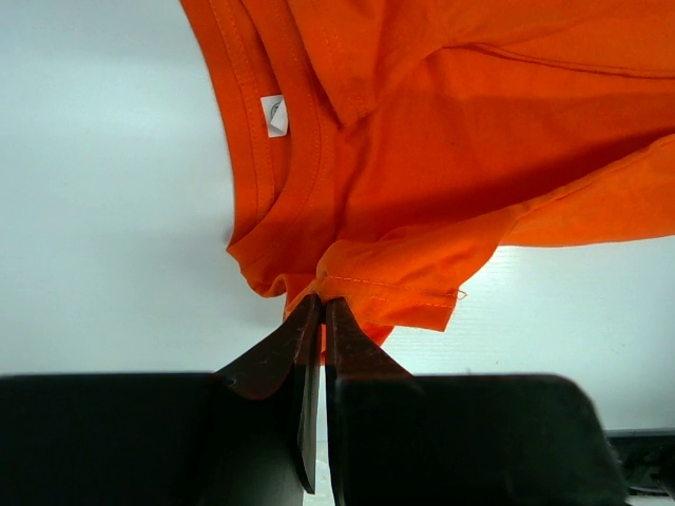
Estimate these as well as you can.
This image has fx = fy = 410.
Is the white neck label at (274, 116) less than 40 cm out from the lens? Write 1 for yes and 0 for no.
1

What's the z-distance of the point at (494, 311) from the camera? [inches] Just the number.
13.9

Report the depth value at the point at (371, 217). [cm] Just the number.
29.8

